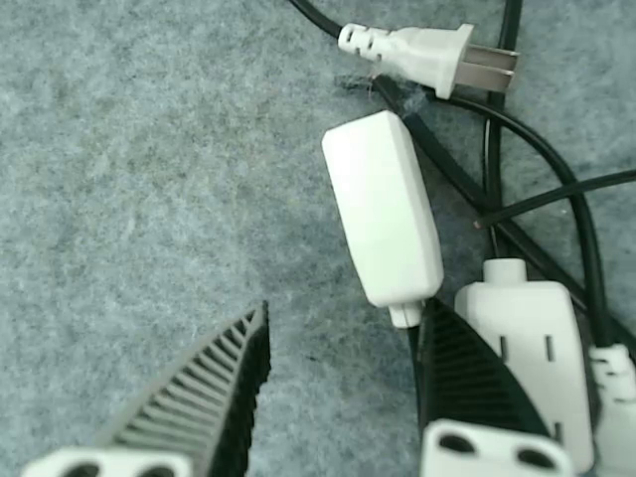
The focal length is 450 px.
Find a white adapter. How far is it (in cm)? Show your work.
Pixel: (383, 220)
Edge pixels: (359, 119), (417, 326)
Apparent span = sqrt((417 - 359)^2 + (326 - 119)^2) = 215 px
Actual span: about 5.9 cm
Depth = focal length * actual span / apparent span = 450 * 5.9 / 215 = 12.3 cm
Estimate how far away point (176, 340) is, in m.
0.146
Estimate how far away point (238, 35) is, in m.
0.150
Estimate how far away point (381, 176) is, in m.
0.117
